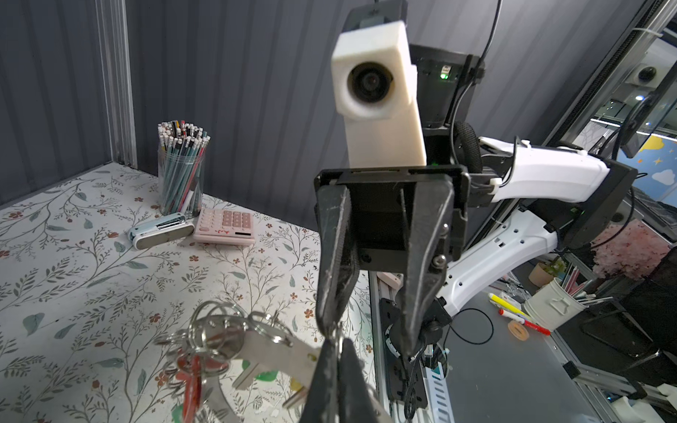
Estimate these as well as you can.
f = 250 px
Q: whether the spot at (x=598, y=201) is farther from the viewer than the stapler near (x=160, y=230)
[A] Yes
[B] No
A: B
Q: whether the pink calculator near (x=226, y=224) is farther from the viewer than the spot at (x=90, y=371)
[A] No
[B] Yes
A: B
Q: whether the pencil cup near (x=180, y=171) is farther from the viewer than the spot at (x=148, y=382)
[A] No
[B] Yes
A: B
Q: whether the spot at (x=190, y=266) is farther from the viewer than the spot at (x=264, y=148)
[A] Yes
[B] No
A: B
